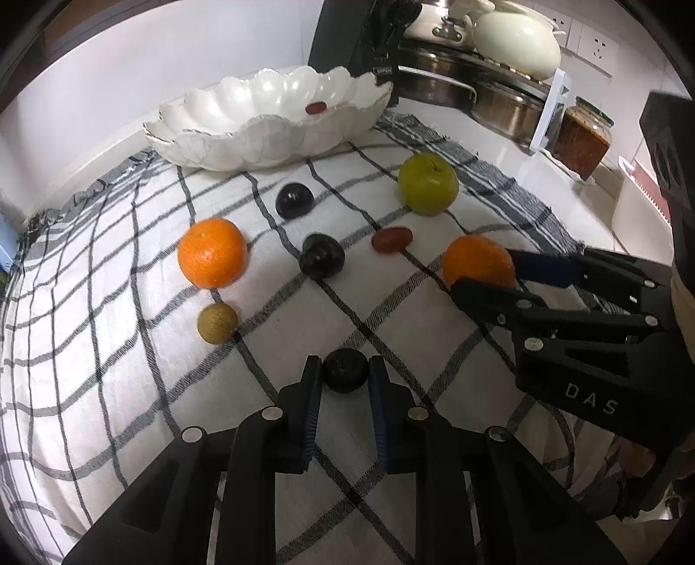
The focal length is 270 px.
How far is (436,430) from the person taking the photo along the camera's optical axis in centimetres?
6.7

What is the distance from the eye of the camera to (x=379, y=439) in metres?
0.074

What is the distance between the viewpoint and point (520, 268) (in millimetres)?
141

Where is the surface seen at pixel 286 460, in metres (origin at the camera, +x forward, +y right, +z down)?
(0.063, -0.016, 0.046)

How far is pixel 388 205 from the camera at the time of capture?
0.669 feet

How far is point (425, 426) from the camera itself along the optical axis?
0.069 metres

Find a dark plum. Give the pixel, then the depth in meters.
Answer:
(345, 370), 0.115 meters

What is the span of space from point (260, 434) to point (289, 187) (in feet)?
0.543

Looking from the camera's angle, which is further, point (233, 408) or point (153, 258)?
point (153, 258)

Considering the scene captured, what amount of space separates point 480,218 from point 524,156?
0.253 metres

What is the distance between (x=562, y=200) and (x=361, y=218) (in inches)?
11.44

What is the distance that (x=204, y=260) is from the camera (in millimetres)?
136

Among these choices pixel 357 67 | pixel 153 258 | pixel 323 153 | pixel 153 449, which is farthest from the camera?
pixel 357 67

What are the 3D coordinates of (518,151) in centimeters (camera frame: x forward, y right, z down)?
(32.0, 28.5, -23.6)

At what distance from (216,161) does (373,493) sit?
254 millimetres

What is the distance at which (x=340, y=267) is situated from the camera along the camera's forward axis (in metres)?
0.155

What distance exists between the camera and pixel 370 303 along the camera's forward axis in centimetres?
15.4

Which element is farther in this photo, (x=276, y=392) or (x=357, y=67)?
(x=357, y=67)
